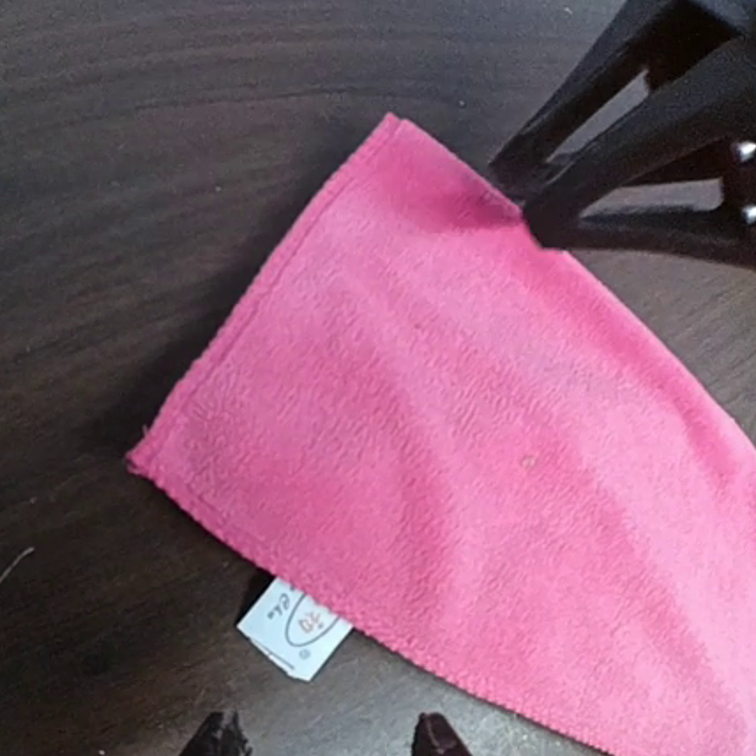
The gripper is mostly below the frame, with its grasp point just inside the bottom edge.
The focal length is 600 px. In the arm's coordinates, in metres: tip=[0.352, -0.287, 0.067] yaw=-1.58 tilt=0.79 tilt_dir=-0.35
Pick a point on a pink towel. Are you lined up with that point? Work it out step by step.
Pink towel: at (428, 424)
Where the gripper would land, going straight down: (255, 700)
Error right in the image ~ 0.045 m
Error up in the image ~ 0.076 m
Image right, in the arm's axes = (cos(yaw), sin(yaw)) = (cos(-1.58), sin(-1.58)) = (-0.009, -1.000)
Image up, in the arm's axes = (-sin(yaw), cos(yaw)) = (1.000, -0.009)
Move = error right * image right + error up * image up = 0.045 * (-0.009, -1.000) + 0.076 * (1.000, -0.009) = (0.076, -0.046) m
Goal = tip + move = (0.352, -0.287) + (0.076, -0.046) = (0.428, -0.333) m
Length of the move = sqrt(0.076**2 + (-0.046)**2) = 0.089 m
Lined up (within 0.02 m)? 0.089 >= 0.02, so no
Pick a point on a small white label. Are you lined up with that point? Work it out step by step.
Small white label: at (290, 627)
Where the gripper would land, going straight down: (255, 700)
Error right in the image ~ 0.009 m
Error up in the image ~ 0.020 m
Image right, in the arm's axes = (cos(yaw), sin(yaw)) = (cos(-1.58), sin(-1.58)) = (-0.009, -1.000)
Image up, in the arm's axes = (-sin(yaw), cos(yaw)) = (1.000, -0.009)
Move = error right * image right + error up * image up = 0.009 * (-0.009, -1.000) + 0.020 * (1.000, -0.009) = (0.020, -0.009) m
Goal = tip + move = (0.352, -0.287) + (0.020, -0.009) = (0.372, -0.296) m
Length of the move = sqrt(0.020**2 + (-0.009)**2) = 0.022 m
Lined up (within 0.02 m)? 0.022 >= 0.02, so no
